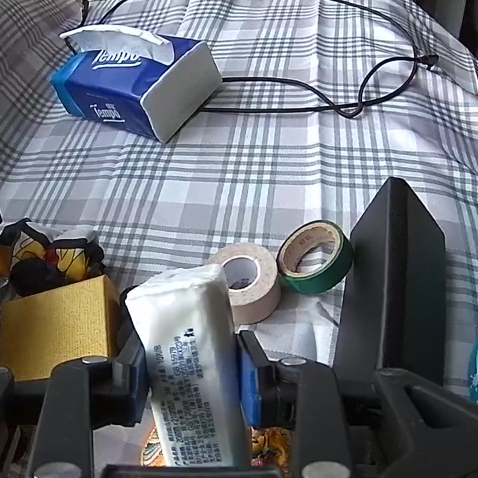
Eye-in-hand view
The yellow box at (69,322), as compared with the beige tape roll at (249,267), is found further to the left in the image.
For the white tissue packet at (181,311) to get to the green tape roll at (313,234), it must be dragged across the image to the right.
Sliding the yellow box at (69,322) over to the green tape roll at (313,234) would move it in the image in this vertical direction: up.
depth from camera, the green tape roll at (313,234) vs the white tissue packet: farther
